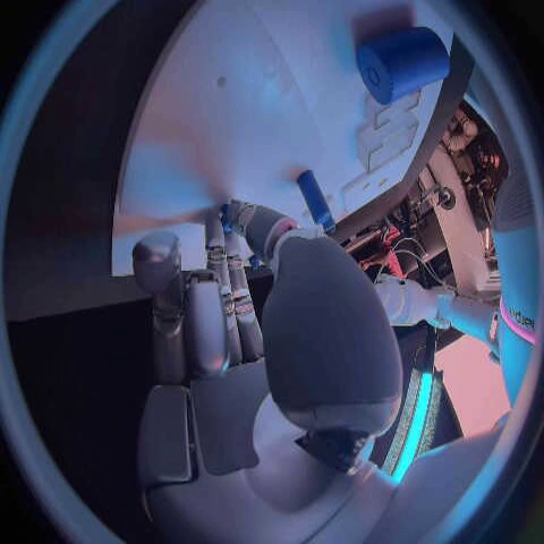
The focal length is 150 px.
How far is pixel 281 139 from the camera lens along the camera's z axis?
9.7 cm

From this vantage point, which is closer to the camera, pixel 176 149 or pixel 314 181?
pixel 176 149

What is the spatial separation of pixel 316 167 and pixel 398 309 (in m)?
0.343

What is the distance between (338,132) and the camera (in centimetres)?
10.3

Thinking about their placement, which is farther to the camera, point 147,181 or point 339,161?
point 339,161

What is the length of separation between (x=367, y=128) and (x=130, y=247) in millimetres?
241

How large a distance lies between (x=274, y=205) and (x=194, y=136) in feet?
0.377

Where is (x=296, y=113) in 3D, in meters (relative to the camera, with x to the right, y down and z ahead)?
(0.019, -0.085, 0.081)

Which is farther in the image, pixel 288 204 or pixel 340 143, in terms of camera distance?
pixel 288 204

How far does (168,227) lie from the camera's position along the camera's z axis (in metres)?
0.120

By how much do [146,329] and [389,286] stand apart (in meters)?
0.536

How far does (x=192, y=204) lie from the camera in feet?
0.373

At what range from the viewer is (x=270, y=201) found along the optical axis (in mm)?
161

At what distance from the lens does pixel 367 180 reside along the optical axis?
0.616 ft

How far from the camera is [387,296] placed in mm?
298

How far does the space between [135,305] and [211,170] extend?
267 millimetres

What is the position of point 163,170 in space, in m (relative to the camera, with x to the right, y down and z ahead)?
(-0.065, -0.051, 0.075)

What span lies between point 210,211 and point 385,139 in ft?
0.598

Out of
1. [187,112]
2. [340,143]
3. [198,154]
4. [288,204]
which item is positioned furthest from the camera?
[288,204]

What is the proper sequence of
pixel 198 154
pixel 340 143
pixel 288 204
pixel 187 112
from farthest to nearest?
pixel 288 204 > pixel 340 143 > pixel 198 154 > pixel 187 112

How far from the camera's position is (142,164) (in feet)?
0.206

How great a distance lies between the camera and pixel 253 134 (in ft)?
0.278

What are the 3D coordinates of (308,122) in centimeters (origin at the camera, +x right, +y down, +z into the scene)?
(3.0, -8.7, 8.9)
